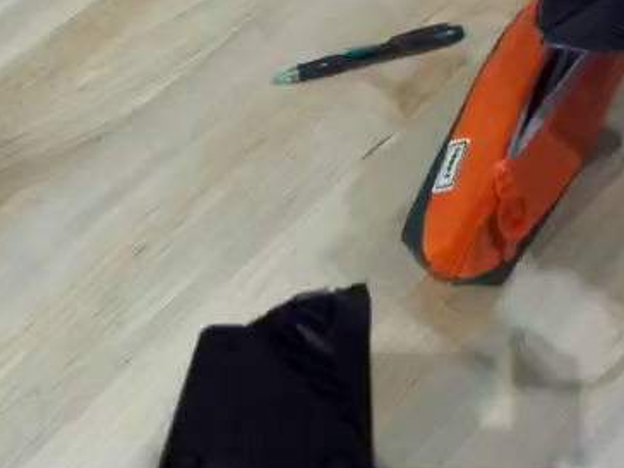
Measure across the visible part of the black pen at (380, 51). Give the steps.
Physical size ≈ 14.7 cm
Endpoints: (273, 81), (463, 29)
Apparent size = √((463 - 273)² + (81 - 29)²) = 197 px
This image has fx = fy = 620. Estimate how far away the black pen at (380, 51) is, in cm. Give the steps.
Depth = focal length · physical size / apparent size = 620 · 14.7 / 197 = 46.3 cm
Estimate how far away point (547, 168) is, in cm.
38.2
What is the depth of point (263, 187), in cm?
43.3
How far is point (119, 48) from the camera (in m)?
0.46
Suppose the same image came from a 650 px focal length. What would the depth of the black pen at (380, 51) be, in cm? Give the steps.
Depth = focal length · physical size / apparent size = 650 · 14.7 / 197 = 48.5 cm
